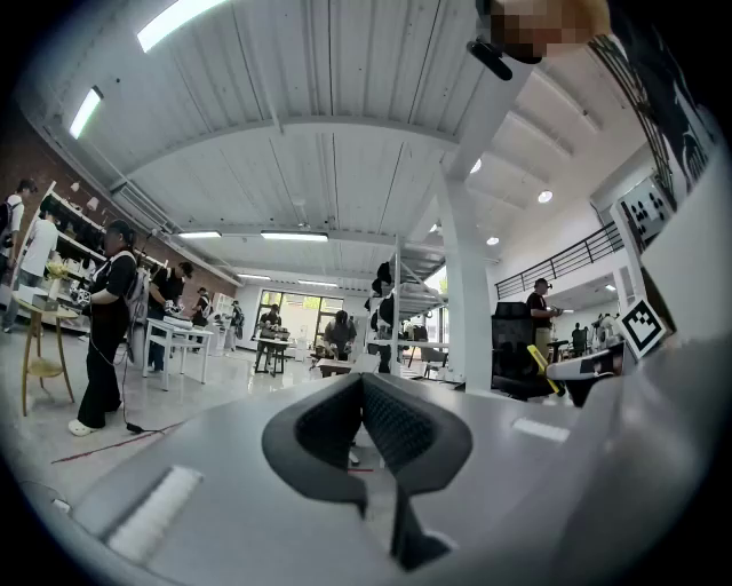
[request] How far off is pixel (294, 264) from whoever took this picture? Round it.
[reply] Relative to the camera, pixel (294, 264) sits at a depth of 4.8 m.
[request] What's the distance from my viewpoint to pixel (336, 272)? Round it.
[reply] The image puts pixel (336, 272) at a depth of 5.0 m.
[request] how far apart pixel (336, 272) and pixel (294, 264)
Round it.
[reply] Pixel (336, 272) and pixel (294, 264) sit about 1.3 m from each other.
[request] the depth at pixel (367, 183)? Round it.
[reply] Pixel (367, 183) sits 2.2 m from the camera.
[request] Checking: how far is pixel (500, 314) from my camera right now? Round it.
[reply] The estimated depth of pixel (500, 314) from the camera is 1.5 m.
